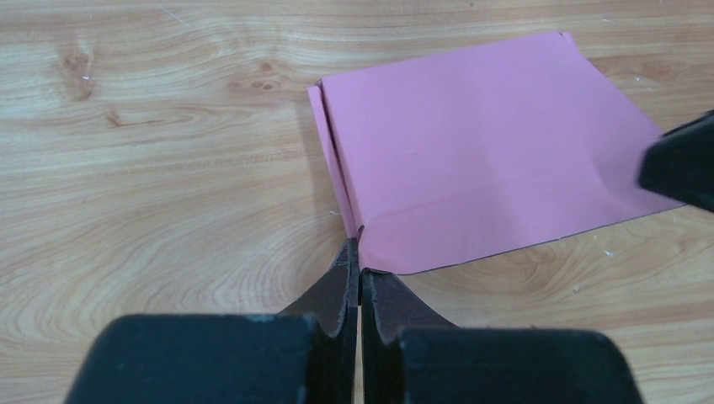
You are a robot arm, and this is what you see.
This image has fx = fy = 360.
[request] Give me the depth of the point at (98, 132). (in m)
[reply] 0.174
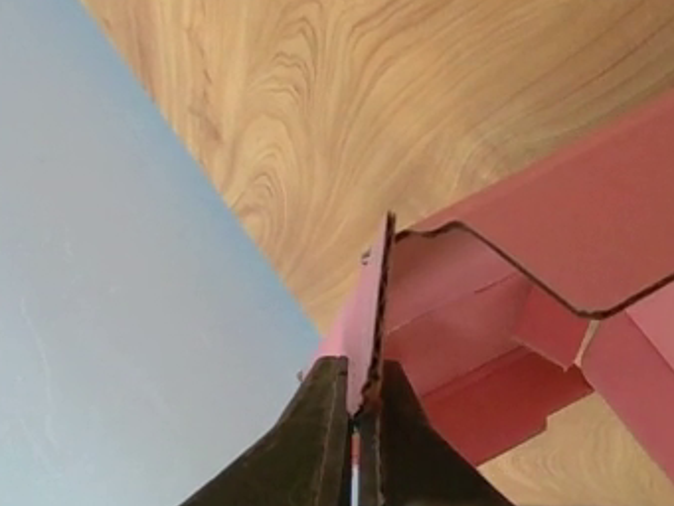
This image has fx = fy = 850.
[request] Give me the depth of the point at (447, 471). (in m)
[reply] 0.092
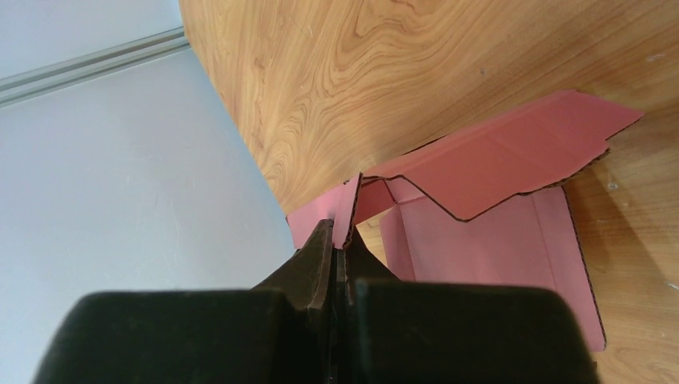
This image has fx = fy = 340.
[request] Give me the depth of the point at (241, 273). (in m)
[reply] 0.649
